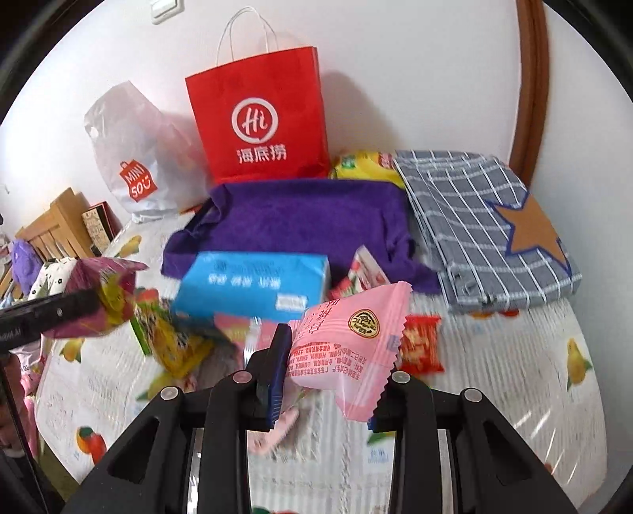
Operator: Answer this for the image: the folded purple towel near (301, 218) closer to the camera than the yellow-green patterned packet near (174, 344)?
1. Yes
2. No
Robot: 2.
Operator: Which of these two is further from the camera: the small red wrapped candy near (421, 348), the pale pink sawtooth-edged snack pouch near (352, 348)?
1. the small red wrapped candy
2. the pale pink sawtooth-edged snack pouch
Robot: 1.
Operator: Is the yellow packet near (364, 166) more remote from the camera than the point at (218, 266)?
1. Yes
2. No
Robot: 1.
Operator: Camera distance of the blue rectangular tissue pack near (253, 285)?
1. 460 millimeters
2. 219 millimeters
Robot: 2.
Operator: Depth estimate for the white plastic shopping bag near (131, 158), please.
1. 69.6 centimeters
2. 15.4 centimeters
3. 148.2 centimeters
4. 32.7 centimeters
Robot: 4.
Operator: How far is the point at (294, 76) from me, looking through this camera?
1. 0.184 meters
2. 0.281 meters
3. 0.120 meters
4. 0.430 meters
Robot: 2.
